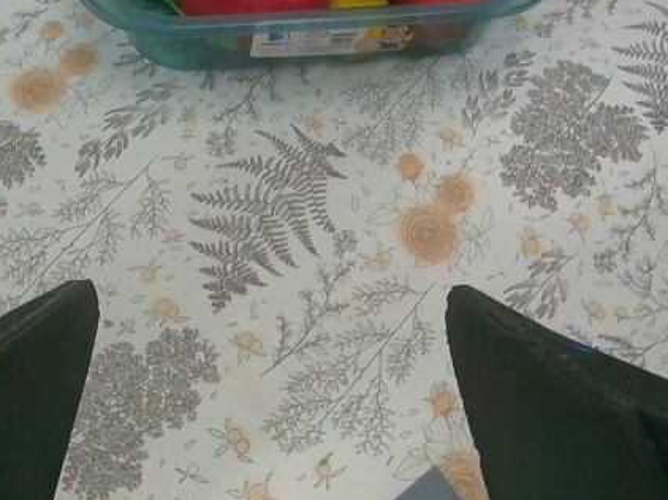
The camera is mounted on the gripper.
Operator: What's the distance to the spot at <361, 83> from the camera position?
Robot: 19.8 in.
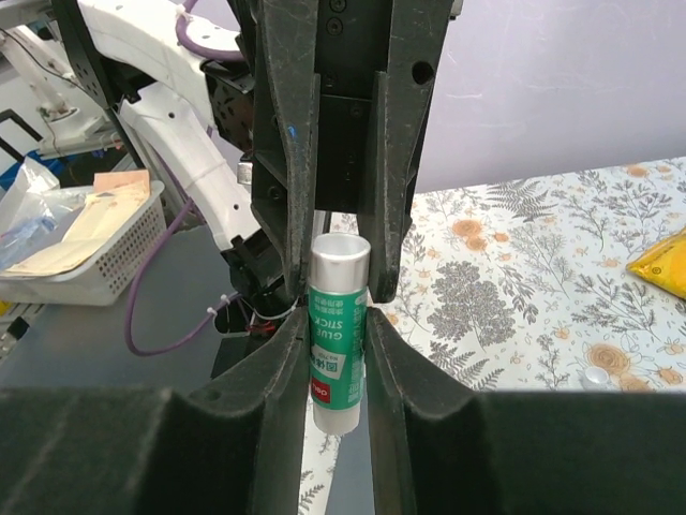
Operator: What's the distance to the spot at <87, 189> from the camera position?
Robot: 32.4 in.
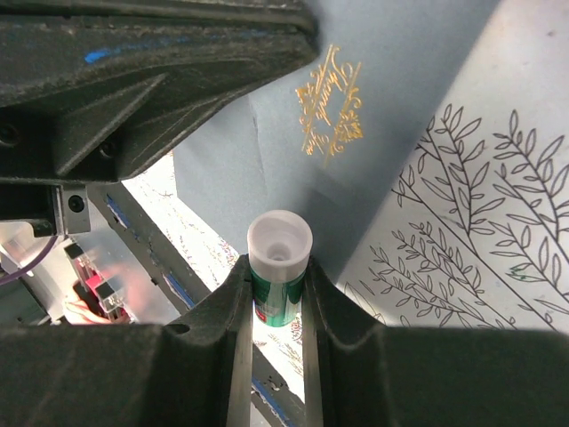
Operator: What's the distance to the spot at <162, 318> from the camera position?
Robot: 18.4 in.
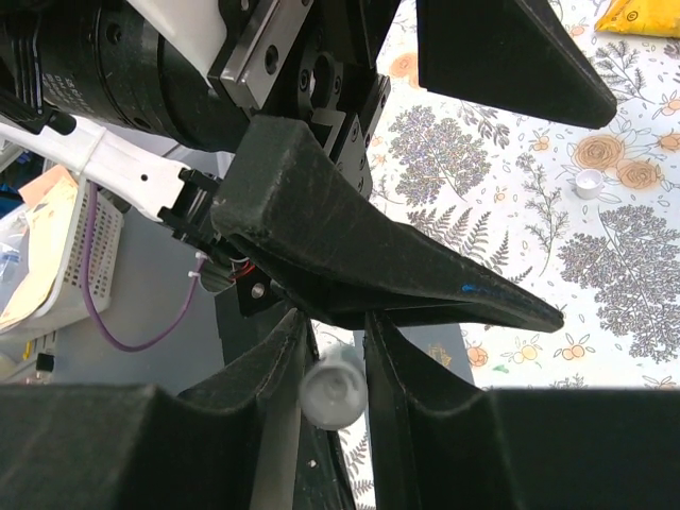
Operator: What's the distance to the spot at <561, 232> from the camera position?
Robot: 14.8 in.
